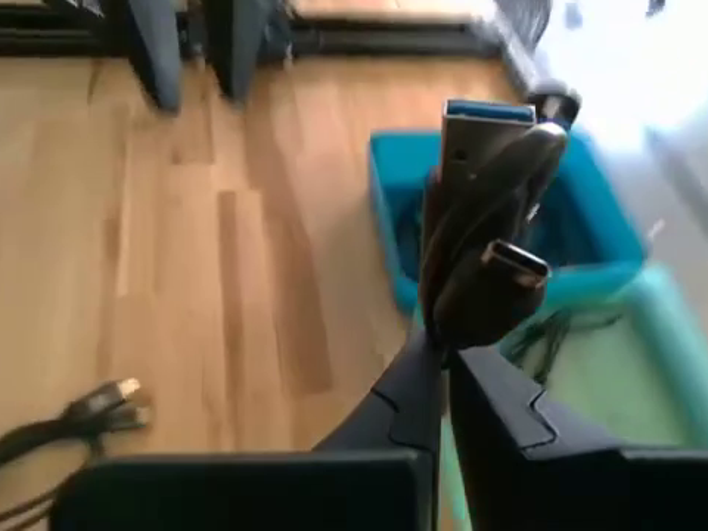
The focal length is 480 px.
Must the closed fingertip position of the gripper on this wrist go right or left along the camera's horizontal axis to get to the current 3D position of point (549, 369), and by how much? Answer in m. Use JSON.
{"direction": "right", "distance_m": 0.163}

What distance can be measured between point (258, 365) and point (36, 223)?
0.837ft

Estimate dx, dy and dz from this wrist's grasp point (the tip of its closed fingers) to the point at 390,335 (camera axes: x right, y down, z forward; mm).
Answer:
(13, 47, 340)

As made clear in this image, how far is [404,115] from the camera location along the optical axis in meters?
0.615

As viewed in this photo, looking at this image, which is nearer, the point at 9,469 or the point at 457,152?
the point at 457,152

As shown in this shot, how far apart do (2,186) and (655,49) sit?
9.767 ft

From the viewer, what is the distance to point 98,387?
0.400 metres

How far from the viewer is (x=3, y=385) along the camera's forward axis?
0.395 m

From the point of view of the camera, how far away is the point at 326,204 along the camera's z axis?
524 millimetres

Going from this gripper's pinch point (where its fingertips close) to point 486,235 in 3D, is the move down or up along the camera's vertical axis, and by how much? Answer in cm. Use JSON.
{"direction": "up", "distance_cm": 2.4}

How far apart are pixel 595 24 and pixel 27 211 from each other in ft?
9.483

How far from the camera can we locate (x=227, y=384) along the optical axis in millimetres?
410

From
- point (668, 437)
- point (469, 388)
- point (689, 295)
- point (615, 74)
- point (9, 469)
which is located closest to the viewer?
point (469, 388)

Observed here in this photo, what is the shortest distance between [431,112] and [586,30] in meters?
2.413

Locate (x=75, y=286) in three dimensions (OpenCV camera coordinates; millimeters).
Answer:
(-243, 19, 445)

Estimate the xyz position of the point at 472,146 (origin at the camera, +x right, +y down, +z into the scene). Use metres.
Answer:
(0.022, -0.022, 0.085)

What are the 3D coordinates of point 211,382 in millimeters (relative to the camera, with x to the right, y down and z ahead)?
(-117, 97, 410)

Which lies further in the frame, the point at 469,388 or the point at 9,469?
the point at 9,469

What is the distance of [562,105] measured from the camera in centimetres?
62.9

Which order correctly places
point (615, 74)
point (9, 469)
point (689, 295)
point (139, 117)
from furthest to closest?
point (615, 74), point (689, 295), point (139, 117), point (9, 469)

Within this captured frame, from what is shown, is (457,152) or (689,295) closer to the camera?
(457,152)

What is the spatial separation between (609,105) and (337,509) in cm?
253.1

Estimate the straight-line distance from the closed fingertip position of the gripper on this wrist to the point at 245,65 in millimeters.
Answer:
117

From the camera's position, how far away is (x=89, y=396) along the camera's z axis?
38.2cm

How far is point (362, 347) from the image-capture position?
0.438 metres

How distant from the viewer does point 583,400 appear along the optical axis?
425 mm

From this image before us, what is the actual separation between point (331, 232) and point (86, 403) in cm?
25.8
